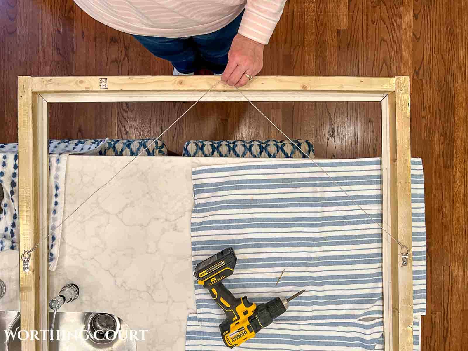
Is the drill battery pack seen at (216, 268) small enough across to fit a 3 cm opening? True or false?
False.
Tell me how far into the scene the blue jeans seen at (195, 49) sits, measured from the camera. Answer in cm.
127 cm.
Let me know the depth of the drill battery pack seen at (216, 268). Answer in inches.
42 in.
